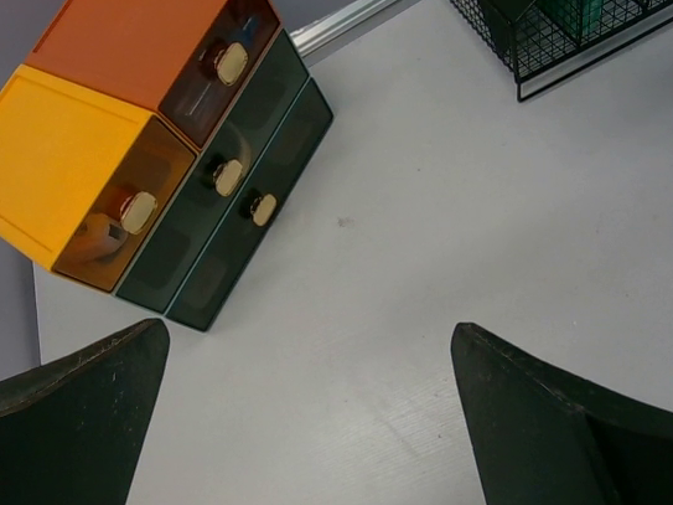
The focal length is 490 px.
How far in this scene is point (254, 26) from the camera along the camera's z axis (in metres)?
0.489

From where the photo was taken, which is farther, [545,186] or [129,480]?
[545,186]

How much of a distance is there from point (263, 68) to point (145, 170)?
0.563 feet

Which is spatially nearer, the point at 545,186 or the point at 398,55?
the point at 545,186

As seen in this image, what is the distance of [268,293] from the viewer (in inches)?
23.31

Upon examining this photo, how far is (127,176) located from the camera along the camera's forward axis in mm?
430

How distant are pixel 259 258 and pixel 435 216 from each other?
8.82 inches

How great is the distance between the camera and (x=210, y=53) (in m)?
0.460

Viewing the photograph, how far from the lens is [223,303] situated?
0.608 meters

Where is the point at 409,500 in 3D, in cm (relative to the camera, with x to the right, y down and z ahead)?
(7.0, 23.5, 44.8)

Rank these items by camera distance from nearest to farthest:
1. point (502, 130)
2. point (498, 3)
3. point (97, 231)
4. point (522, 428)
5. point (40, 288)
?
point (522, 428) → point (97, 231) → point (498, 3) → point (502, 130) → point (40, 288)

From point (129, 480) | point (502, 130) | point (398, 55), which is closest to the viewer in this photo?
point (129, 480)

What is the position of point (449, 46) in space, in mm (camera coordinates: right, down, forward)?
(146, -266, 638)

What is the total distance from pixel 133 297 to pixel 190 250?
79 mm

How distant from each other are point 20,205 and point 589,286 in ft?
1.799

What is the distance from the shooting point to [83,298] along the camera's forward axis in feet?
2.298

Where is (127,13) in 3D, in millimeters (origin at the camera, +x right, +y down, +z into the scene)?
(-218, -248, 507)

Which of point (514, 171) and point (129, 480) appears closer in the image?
point (129, 480)

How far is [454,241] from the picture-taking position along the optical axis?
0.534 metres

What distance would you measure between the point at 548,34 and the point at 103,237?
0.531 metres

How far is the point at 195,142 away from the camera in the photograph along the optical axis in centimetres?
48.0

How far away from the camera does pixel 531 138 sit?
54.9 centimetres

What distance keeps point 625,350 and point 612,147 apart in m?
0.215
